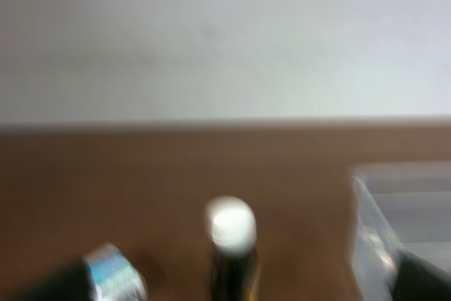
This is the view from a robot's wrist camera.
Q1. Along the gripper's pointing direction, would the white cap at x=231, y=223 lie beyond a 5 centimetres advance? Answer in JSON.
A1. {"value": true}

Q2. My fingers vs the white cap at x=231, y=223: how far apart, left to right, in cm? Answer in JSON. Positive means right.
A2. {"right_cm": -0.9}

